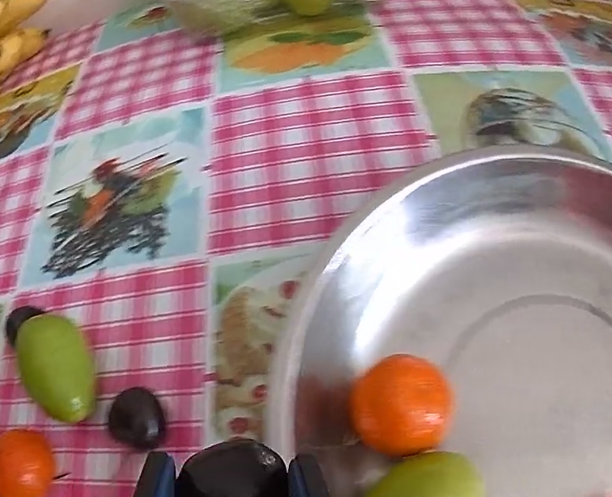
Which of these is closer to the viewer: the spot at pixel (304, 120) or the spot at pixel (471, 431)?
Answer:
The spot at pixel (471, 431) is closer to the camera.
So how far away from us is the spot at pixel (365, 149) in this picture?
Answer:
The camera is 26.0 centimeters from the spot at pixel (365, 149).
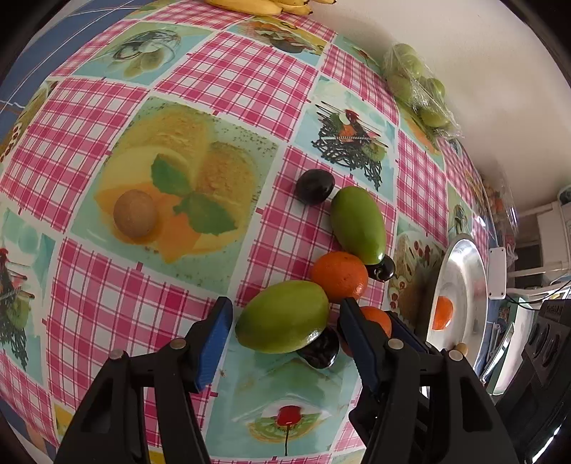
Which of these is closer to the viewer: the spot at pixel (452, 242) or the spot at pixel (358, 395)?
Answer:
The spot at pixel (358, 395) is closer to the camera.
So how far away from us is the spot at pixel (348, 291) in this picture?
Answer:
The camera is 12.4 centimeters from the spot at pixel (348, 291).
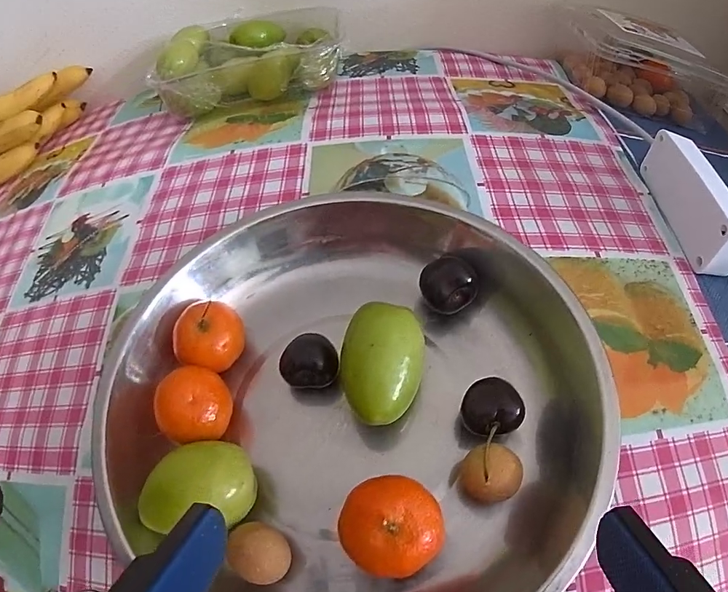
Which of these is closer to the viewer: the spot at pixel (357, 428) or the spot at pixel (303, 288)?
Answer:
The spot at pixel (357, 428) is closer to the camera.
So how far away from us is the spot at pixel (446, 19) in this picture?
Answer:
The camera is 42.6 centimeters from the spot at pixel (446, 19).
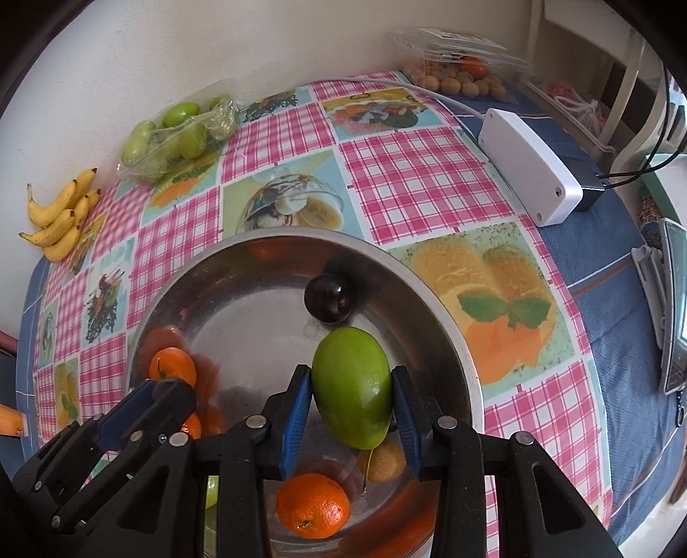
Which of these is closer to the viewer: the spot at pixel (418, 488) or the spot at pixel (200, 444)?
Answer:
The spot at pixel (200, 444) is closer to the camera.
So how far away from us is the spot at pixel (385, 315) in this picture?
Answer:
The camera is 15.4 centimeters from the spot at pixel (385, 315).
